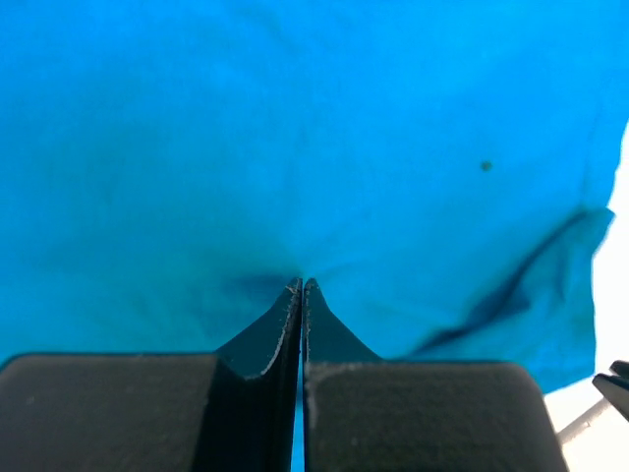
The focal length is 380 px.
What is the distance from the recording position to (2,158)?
10.6cm

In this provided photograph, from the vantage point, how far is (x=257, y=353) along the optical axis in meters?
0.079

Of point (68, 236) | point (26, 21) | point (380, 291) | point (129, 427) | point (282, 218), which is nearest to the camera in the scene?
point (129, 427)

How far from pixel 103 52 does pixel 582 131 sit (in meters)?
0.202

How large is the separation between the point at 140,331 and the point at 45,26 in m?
0.099

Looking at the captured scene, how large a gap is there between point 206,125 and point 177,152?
0.50 inches

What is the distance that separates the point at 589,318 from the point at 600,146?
106 mm

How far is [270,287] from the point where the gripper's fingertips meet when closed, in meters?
0.014

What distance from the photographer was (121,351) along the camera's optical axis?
141 mm

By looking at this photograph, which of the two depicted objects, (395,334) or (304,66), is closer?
(304,66)

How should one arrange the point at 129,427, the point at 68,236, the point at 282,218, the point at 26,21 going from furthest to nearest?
the point at 282,218 → the point at 68,236 → the point at 26,21 → the point at 129,427

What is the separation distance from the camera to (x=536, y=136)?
173mm

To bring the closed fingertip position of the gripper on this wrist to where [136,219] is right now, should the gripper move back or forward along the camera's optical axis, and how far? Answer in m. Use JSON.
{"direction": "back", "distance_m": 0.024}

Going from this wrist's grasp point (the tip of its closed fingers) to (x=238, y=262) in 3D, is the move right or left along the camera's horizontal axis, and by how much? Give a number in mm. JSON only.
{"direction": "left", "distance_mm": 23}

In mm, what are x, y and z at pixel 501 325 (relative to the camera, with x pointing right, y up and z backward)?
(98, -47, -206)

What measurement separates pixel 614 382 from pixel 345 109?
0.196 metres

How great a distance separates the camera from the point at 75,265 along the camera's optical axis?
123 millimetres

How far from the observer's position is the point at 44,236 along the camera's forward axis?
4.59 inches

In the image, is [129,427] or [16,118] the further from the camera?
[16,118]

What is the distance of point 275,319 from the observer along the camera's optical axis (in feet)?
0.336

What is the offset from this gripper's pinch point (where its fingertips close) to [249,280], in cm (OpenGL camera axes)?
(-2.0, 0.8, 0.0)

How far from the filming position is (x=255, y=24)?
0.377 ft

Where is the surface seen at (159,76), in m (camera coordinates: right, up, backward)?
(-0.047, 0.048, -0.111)

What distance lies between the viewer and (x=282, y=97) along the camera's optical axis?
0.126 metres

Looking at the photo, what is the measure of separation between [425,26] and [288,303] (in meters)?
0.107

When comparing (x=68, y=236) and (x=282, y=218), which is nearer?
(x=68, y=236)

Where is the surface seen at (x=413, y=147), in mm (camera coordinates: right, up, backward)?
(37, 37, -152)
